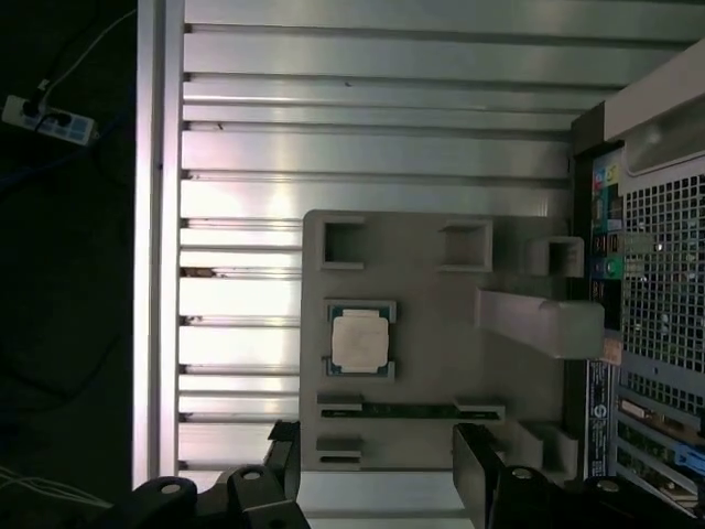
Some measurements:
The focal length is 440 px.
The distance between the lens and the cpu near (360, 341) is 335 millimetres.
In this image, the depth of the tray near (441, 332) is roughly 352 millimetres.
Going straight from the cpu near (360, 341) to the tray near (441, 332) covers 67 millimetres.
Of the spot at pixel (590, 466) and the post near (540, 320), the camera is closer to the post near (540, 320).
